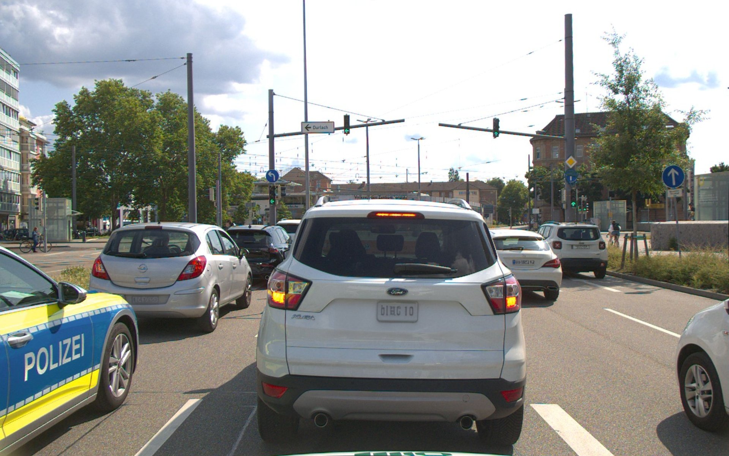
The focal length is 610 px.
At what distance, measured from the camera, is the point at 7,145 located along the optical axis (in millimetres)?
79192

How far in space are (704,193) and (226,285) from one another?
38350 millimetres

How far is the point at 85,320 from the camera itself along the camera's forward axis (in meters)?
4.29

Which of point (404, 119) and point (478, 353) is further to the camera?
point (404, 119)

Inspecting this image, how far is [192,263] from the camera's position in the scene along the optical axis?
8.32 m

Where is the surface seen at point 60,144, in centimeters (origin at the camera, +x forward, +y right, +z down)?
(7788, -3937, -964)

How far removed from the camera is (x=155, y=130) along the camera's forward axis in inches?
3075

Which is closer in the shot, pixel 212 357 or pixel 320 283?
pixel 320 283

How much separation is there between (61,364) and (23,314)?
0.44 meters

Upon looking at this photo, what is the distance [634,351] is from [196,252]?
5815 mm

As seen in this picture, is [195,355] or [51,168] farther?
[51,168]

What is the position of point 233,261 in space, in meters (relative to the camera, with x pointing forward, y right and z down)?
(9.83, -2.20, 0.57)

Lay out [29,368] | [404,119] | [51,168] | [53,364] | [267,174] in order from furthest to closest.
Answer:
[51,168] → [404,119] → [267,174] → [53,364] → [29,368]

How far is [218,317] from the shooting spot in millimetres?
8790

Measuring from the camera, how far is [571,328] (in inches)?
368

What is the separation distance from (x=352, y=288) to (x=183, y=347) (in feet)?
15.7

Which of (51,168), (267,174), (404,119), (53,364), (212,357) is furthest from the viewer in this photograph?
(51,168)

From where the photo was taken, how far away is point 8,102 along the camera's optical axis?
79.9 meters

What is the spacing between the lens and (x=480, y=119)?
2844 centimetres

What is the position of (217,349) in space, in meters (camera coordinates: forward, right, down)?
(7.47, -1.87, 1.45)

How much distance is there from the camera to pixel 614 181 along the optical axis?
20026mm

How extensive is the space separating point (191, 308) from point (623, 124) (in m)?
16.2

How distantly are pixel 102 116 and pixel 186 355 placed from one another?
8119 cm
